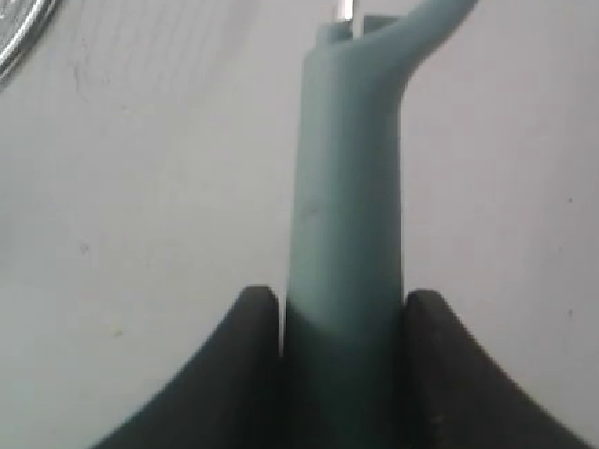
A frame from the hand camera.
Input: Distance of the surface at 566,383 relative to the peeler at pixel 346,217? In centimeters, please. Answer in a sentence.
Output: The peeler at pixel 346,217 and the surface at 566,383 are 17.9 cm apart.
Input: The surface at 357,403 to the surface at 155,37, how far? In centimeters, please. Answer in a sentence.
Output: The actual distance between the surface at 357,403 and the surface at 155,37 is close to 18.5 cm.
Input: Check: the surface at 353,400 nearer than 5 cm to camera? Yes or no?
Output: no
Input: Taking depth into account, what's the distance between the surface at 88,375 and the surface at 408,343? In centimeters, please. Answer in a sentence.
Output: Between the surface at 88,375 and the surface at 408,343, the distance is 18.6 cm.
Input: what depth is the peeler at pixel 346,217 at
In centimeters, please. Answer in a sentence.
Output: The peeler at pixel 346,217 appears at a camera distance of 11.0 cm.
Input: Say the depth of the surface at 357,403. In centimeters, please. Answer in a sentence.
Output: The surface at 357,403 is at a depth of 10.3 cm.
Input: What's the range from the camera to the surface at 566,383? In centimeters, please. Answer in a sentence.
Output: The z-distance from the camera to the surface at 566,383 is 25.1 cm.
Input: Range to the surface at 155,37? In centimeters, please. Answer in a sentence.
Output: The z-distance from the camera to the surface at 155,37 is 25.0 cm.
